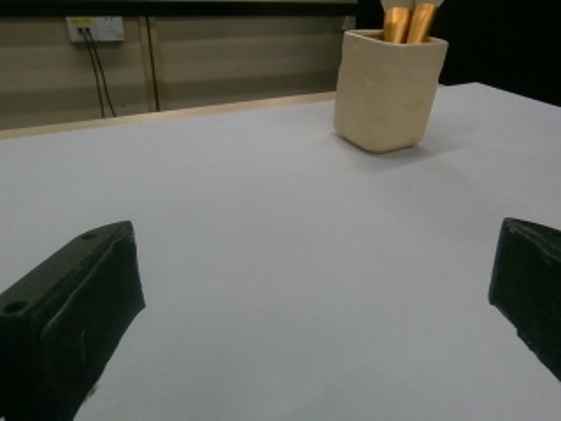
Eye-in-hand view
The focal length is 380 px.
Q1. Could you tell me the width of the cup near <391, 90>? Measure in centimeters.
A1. 9.7 cm or so.

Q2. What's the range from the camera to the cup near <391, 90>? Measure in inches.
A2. 14.0 in.

